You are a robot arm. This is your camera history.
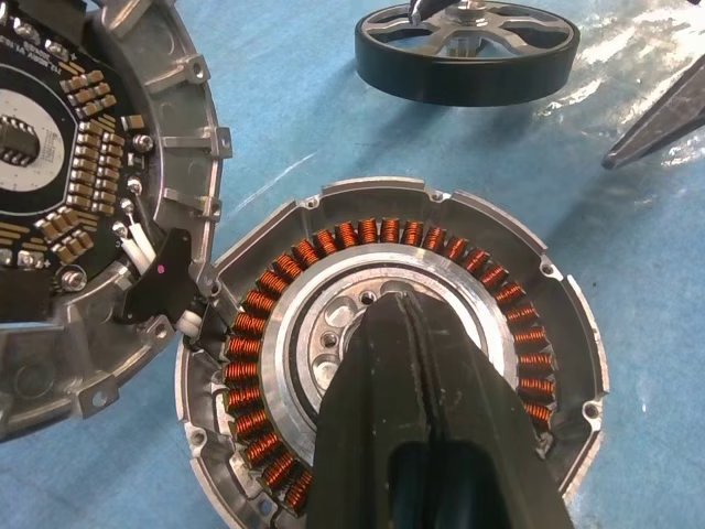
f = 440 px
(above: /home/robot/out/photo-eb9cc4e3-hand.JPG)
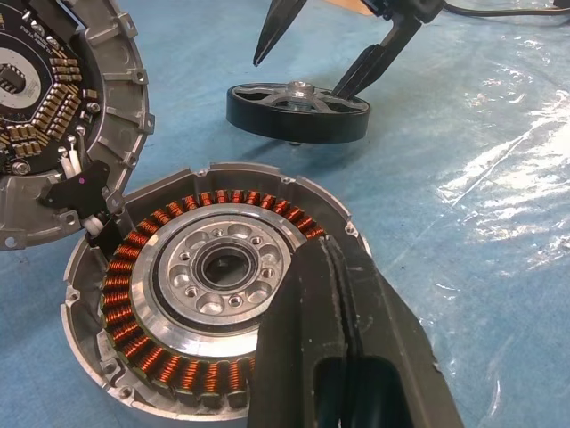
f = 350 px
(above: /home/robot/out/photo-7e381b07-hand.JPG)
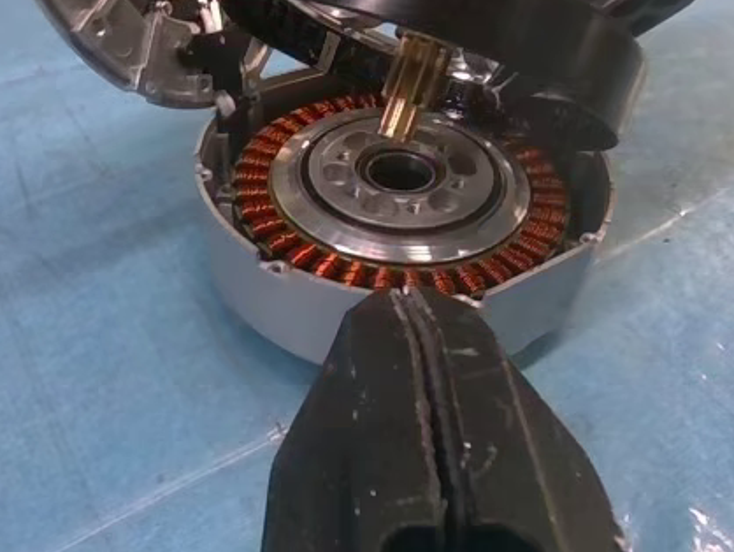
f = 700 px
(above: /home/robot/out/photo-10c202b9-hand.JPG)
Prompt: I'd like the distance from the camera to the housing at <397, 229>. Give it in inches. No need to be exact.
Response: 6 inches

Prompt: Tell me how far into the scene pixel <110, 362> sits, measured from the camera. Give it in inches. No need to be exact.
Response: 6 inches

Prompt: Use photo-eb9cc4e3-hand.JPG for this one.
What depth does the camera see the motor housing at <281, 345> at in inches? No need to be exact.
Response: 4 inches

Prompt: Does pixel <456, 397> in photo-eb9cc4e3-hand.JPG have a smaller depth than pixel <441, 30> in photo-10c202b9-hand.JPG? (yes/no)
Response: yes

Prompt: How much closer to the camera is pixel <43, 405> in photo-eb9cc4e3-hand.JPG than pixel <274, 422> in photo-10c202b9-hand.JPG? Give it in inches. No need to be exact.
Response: 3 inches

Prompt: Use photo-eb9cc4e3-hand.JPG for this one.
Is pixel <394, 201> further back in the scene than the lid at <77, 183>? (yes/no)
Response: yes

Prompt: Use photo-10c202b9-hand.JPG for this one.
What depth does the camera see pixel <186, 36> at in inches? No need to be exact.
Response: 6 inches

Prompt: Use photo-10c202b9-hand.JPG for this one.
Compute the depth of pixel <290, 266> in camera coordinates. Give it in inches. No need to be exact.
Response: 5 inches

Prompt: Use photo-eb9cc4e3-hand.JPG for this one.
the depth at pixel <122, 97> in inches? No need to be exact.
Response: 3 inches

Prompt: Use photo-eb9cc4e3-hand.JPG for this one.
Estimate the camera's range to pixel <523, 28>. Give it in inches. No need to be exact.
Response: 6 inches

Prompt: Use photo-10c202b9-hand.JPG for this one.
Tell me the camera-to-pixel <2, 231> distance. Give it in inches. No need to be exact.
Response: 7 inches

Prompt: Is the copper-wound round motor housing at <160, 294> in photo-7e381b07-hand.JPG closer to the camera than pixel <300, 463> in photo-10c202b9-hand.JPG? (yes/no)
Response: no

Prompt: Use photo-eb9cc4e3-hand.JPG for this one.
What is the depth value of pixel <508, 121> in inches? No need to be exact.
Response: 7 inches

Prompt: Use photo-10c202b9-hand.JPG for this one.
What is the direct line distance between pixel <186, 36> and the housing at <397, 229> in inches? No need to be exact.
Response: 3 inches

